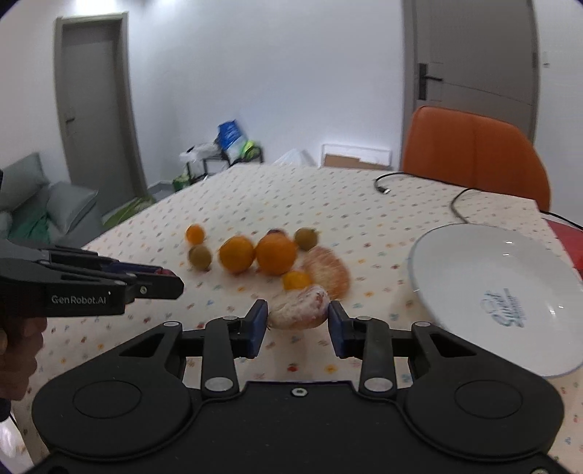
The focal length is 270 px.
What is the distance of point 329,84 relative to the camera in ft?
5.085

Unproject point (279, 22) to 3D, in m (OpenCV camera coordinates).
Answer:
(-0.136, -1.504, 1.418)

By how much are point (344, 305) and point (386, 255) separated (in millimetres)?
92

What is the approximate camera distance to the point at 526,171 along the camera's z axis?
0.524 metres

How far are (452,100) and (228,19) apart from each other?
5.558ft

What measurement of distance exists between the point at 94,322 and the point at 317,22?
1909 millimetres

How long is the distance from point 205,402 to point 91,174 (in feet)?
9.263

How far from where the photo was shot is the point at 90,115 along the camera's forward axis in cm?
177.8

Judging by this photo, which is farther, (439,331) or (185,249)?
(185,249)

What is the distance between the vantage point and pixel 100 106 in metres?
1.841

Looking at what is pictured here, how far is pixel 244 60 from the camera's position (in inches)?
65.46

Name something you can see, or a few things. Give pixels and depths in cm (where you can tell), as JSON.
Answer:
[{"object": "dotted worktop", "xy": [328, 204], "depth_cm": 41.2}, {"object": "orange chair", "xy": [474, 153], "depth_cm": 58.3}, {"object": "white plate", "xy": [491, 291], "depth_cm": 22.2}, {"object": "dining table", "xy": [364, 204], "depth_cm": 40.7}, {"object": "grey sofa", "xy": [39, 204]}]

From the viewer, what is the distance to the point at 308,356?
0.611 feet

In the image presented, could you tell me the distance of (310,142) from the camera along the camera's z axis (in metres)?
1.809

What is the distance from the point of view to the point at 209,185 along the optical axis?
52.3 cm

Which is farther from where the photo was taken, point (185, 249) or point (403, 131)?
point (403, 131)

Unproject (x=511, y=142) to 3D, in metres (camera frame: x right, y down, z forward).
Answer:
(0.575, -0.270, 0.534)

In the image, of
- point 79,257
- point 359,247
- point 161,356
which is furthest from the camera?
point 359,247
